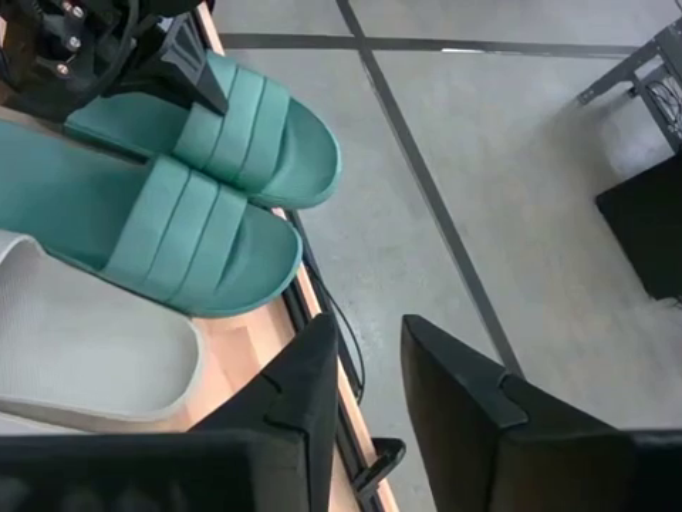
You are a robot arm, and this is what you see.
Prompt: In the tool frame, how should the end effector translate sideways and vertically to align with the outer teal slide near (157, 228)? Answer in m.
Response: Move the gripper 0.134 metres left and 0.041 metres down.

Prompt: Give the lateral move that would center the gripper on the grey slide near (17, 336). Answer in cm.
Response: For the grey slide near (17, 336): 21.0 centimetres left.

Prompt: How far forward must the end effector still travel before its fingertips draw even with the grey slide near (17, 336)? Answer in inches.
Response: Something like 6.1 inches.

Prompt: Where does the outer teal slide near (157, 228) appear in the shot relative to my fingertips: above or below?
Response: In the shot, the outer teal slide near (157, 228) is above the fingertips.

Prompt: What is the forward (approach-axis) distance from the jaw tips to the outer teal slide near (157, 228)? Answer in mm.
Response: Approx. 208 millimetres.

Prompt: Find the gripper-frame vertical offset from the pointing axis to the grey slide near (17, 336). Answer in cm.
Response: In the gripper's own frame, the vertical correction needed to align with the grey slide near (17, 336) is 9.5 centimetres down.

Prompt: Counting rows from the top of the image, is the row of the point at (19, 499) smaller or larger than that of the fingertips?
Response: The row number is larger for the point at (19, 499).

